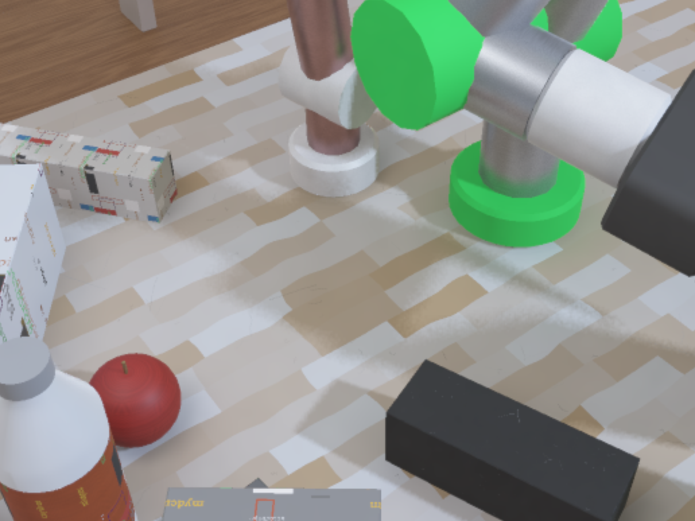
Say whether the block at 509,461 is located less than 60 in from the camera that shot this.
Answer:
Yes
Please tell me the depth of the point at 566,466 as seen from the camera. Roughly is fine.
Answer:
The depth of the point at 566,466 is 23 in.
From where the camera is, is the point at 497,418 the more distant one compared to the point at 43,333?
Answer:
No
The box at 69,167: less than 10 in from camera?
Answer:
No
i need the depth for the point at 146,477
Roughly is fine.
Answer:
The image puts the point at 146,477 at a depth of 25 in.
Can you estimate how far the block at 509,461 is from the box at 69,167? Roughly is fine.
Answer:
The distance from the box at 69,167 to the block at 509,461 is 17 in.
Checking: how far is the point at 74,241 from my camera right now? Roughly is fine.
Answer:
From the viewpoint of this photo, the point at 74,241 is 31 in away.
